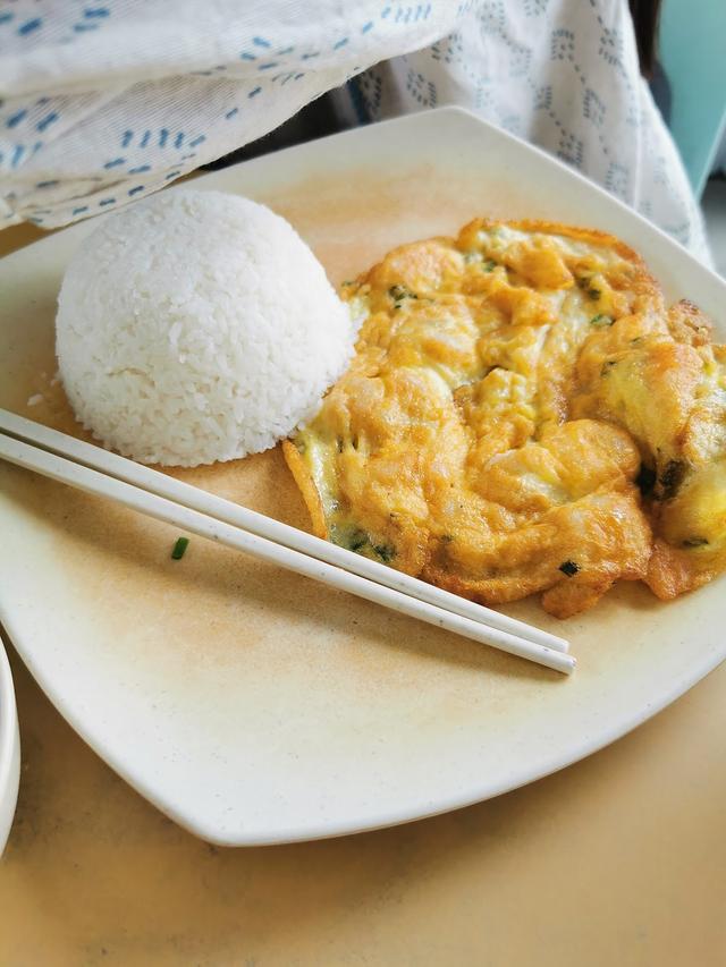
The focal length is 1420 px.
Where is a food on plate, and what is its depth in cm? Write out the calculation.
Location: (197, 329)
Opposite edges: (57, 340), (349, 317)
Apparent size = √((349 - 57)² + (340 - 317)²) = 293 px
Actual size ≈ 10.3 cm
Distance = focal length · actual size / apparent size = 1420 · 10.3 / 293 = 49.9 cm
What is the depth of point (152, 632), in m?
0.452
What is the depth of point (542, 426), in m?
0.485
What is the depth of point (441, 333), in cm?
51.1
